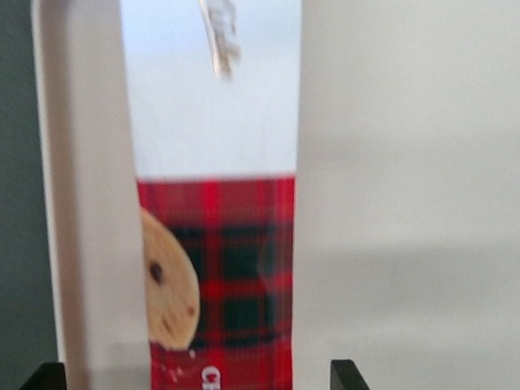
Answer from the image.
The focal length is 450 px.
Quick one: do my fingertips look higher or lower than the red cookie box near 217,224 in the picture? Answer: Lower.
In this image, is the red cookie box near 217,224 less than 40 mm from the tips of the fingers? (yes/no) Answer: No.
